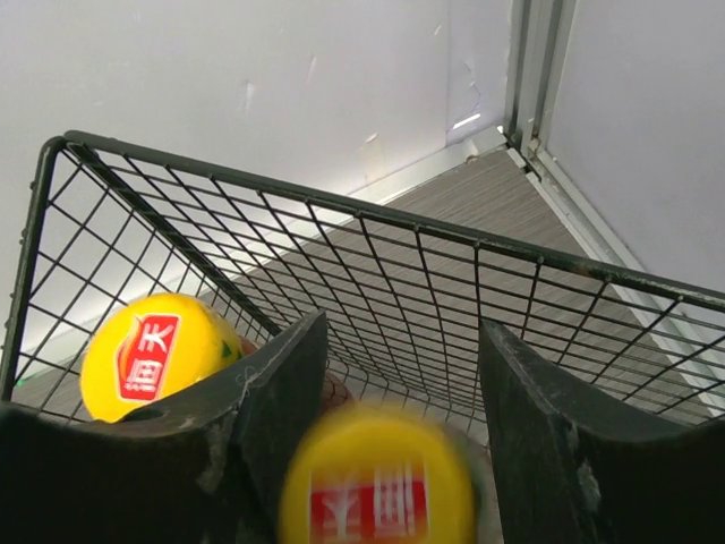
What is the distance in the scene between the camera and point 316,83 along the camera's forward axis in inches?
12.54

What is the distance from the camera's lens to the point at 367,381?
334 millimetres

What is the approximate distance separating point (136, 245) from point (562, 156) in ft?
1.14

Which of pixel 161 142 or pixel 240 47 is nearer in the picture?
pixel 240 47

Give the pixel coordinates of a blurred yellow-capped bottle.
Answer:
(377,481)

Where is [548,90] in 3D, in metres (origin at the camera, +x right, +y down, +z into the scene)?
(0.147, -0.143, 0.372)

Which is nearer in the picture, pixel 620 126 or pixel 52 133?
pixel 52 133

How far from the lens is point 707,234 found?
0.937ft

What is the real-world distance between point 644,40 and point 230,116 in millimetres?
251

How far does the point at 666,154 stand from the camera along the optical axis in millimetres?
289

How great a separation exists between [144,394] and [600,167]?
1.184ft

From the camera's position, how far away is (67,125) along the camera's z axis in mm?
279

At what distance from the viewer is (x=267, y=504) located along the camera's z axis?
92 mm

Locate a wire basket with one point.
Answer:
[267, 192]

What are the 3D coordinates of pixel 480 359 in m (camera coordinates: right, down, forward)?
(0.034, 0.025, 0.136)

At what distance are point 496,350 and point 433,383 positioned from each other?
0.715 feet

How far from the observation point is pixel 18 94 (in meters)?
0.26

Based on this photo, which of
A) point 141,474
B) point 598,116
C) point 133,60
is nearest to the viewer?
point 141,474

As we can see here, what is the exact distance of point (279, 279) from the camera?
15.28 inches
